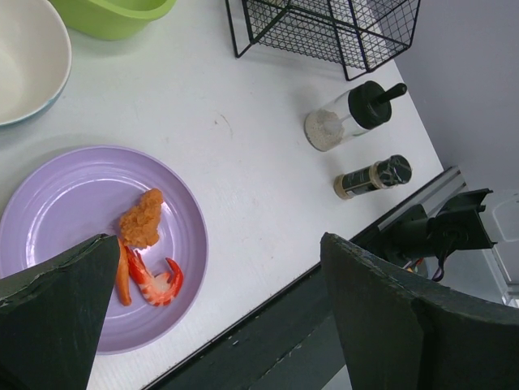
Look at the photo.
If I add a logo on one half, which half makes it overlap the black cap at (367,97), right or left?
Right
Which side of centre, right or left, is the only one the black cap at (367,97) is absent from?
Left
